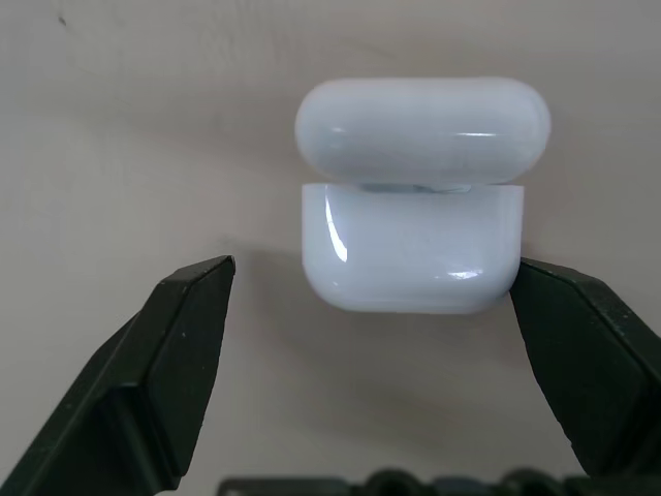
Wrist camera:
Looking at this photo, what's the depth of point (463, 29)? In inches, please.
Looks like 3.7 inches.
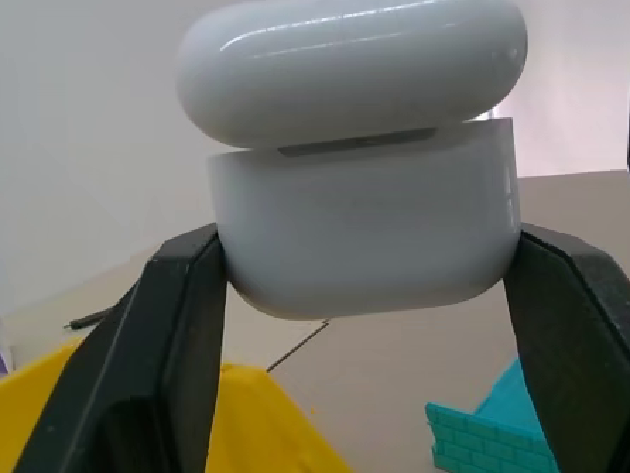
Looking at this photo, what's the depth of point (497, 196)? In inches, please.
Looks like 3.4 inches.
